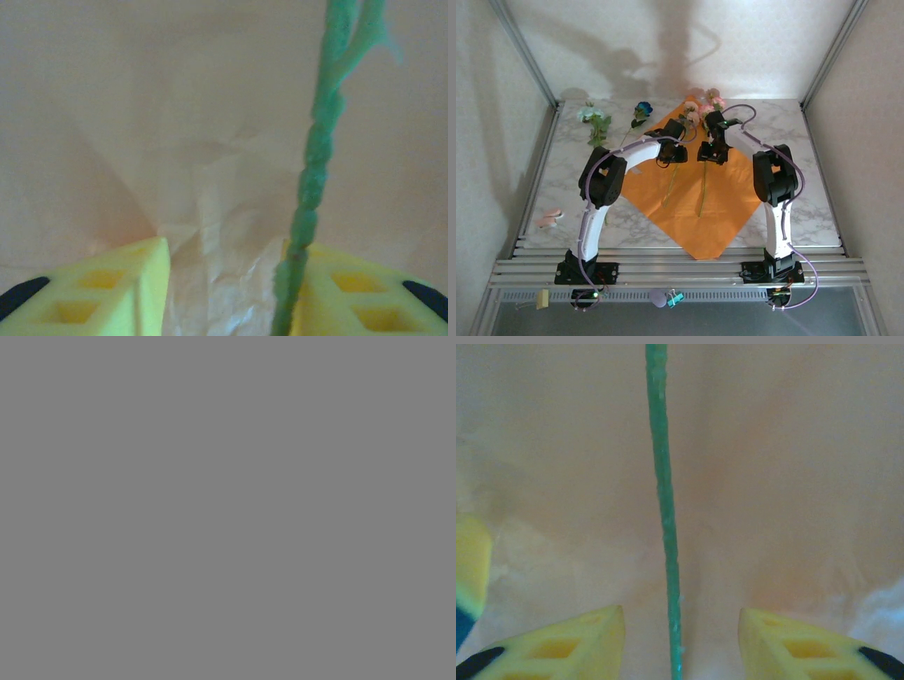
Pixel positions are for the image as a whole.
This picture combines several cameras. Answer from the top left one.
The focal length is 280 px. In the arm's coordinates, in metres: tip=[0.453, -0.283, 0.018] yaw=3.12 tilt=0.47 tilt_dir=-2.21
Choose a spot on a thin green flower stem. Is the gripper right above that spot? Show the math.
Thin green flower stem: pixel (311, 175)
Spot straight below the gripper: (225, 251)
Gap right in the image ≈ 0.032 m
Gap up in the image ≈ 0.027 m
Image right, in the arm's axes = (cos(yaw), sin(yaw)) = (cos(3.12), sin(3.12)) = (-1.000, 0.022)
Image up, in the arm's axes = (-sin(yaw), cos(yaw)) = (-0.022, -1.000)
Move = gap right · image right + gap up · image up = 0.032 · (-1.000, 0.022) + 0.027 · (-0.022, -1.000) = (-0.033, -0.026) m
Goal = tip + move = (0.453, -0.283) + (-0.033, -0.026) = (0.420, -0.309) m
Length of the move = √((-0.033)² + (-0.026)²) = 0.042 m
Lined up (within 0.02 m)? 0.042 ≥ 0.02, so no
